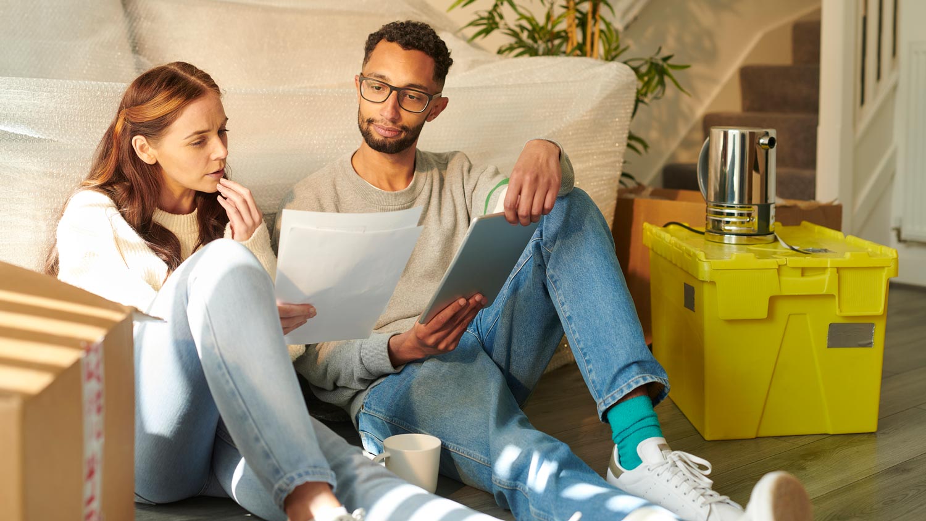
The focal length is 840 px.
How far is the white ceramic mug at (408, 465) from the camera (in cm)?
110.0
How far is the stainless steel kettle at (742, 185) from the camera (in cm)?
152.1
